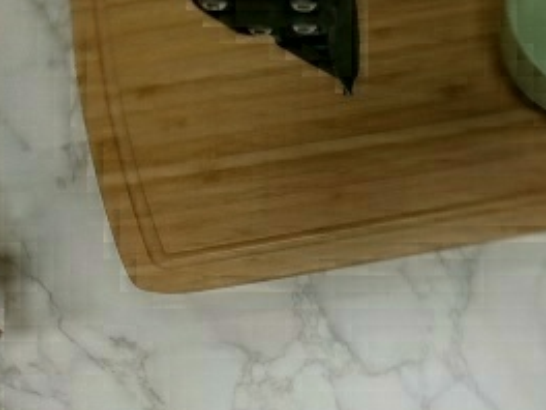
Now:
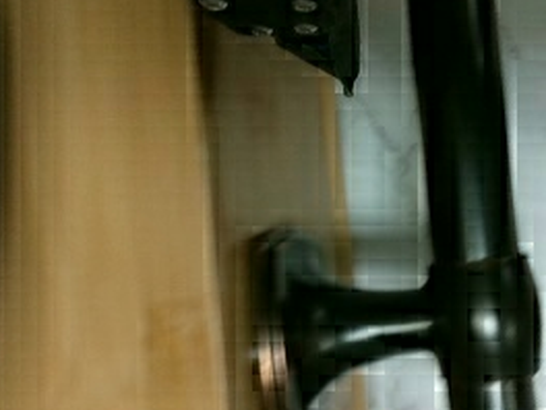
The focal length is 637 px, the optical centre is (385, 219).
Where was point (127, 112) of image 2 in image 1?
out of view
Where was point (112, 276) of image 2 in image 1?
out of view
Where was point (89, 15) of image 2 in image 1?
out of view
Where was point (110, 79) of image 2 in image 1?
out of view
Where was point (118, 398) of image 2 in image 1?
out of view
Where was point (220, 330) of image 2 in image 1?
out of view
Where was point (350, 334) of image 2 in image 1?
out of view
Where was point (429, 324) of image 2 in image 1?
out of view
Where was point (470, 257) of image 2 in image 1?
out of view
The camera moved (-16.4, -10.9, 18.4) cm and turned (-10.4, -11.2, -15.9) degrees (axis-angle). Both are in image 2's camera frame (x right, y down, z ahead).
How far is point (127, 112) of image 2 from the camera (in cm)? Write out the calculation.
In image 1: out of view, so can't triangulate
Depth ≈ 11.8 cm
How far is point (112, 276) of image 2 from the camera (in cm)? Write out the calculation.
In image 1: out of view, so can't triangulate
Depth ≈ 12.0 cm
